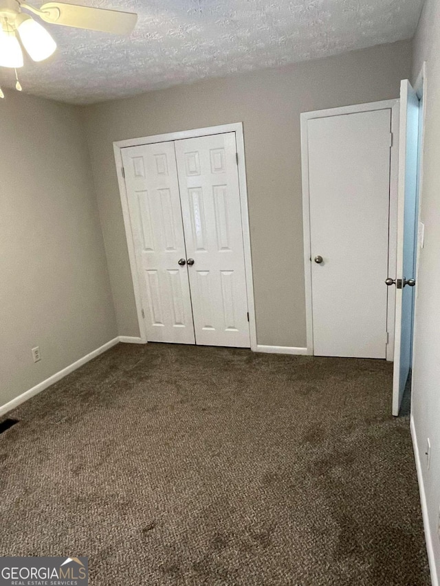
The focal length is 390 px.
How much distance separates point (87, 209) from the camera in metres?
3.79

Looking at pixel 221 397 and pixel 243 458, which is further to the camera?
pixel 221 397

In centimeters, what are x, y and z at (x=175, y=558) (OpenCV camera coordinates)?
(-19, 111, 161)

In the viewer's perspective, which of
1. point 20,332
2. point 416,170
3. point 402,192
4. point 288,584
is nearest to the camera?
point 288,584

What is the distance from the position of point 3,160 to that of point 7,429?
198 centimetres

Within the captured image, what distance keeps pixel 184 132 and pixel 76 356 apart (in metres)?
2.29

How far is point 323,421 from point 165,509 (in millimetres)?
1138

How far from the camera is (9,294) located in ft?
9.80

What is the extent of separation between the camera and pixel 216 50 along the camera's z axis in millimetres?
2523

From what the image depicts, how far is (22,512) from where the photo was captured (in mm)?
1937

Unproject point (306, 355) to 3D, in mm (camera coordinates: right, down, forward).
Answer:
(789, 568, 3500)

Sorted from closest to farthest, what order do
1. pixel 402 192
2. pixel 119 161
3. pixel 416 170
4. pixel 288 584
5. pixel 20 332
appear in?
pixel 288 584 < pixel 402 192 < pixel 416 170 < pixel 20 332 < pixel 119 161

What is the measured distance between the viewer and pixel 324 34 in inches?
95.1

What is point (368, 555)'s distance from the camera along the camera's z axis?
155 cm

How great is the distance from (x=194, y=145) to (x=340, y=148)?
4.10 ft

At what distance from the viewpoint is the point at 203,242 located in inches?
142

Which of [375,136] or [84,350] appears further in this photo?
[84,350]

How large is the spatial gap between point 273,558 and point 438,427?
2.79 ft

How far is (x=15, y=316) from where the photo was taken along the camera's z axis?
119 inches

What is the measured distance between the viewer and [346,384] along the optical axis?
9.61 feet

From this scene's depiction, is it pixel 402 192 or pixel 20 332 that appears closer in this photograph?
pixel 402 192

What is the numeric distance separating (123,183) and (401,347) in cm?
284

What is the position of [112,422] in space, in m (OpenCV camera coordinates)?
(-0.75, 0.91, 2.69)
